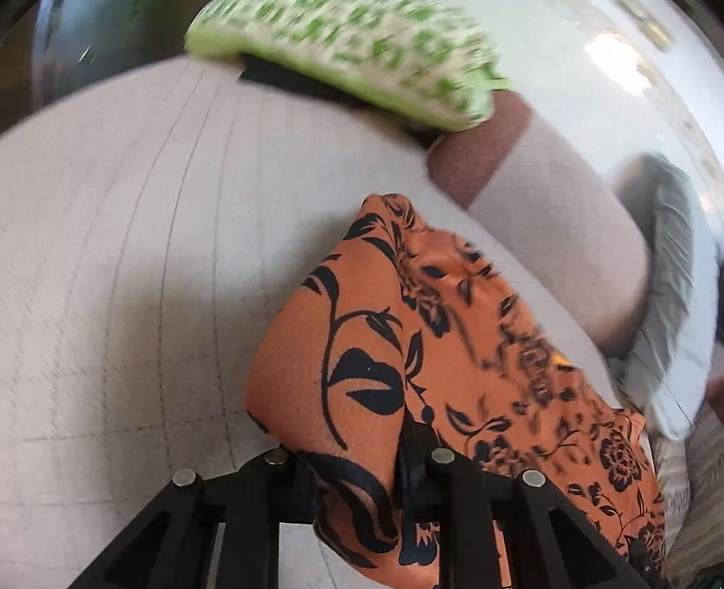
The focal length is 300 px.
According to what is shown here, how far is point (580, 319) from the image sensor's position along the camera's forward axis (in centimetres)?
49.3

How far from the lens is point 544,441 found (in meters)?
0.216

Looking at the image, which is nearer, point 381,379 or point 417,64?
point 381,379

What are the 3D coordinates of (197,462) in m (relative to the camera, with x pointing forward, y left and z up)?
(0.117, 0.081, -0.081)

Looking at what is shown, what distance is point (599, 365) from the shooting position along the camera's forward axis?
43.8cm

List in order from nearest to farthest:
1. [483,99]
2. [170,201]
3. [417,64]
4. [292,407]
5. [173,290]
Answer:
[292,407]
[173,290]
[170,201]
[417,64]
[483,99]

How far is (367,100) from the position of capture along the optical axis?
0.400 meters

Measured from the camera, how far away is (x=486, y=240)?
44.6 centimetres

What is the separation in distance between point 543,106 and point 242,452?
0.869 m

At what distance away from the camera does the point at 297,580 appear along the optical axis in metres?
0.107

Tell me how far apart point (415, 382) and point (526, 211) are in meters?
0.425

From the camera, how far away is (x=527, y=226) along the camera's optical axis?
46.4 centimetres

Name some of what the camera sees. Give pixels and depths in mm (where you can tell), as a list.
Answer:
- green pillow [356,52]
- grey pillow [672,278]
- quilted beige cushion [110,288]: 147 mm

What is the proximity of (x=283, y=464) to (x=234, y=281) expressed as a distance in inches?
5.95

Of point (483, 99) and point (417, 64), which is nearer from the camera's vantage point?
point (417, 64)

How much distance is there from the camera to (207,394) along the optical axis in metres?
0.141

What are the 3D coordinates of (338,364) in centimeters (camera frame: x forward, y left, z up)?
(9.4, 0.7, -2.2)

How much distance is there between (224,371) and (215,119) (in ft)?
1.020
